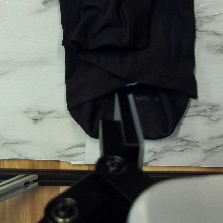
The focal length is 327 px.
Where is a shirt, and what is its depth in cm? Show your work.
Position in the image: (131, 64)
Opposite edges: (63, 37), (195, 31)
Apparent span = √((195 − 63)² + (37 − 31)²) = 132 px
Actual span ≈ 18.8 cm
Distance from the camera = focal length × actual span / apparent span = 327 × 18.8 / 132 = 46.6 cm
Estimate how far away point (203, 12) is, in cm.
46.9
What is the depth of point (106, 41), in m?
0.43
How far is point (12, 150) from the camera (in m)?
0.52
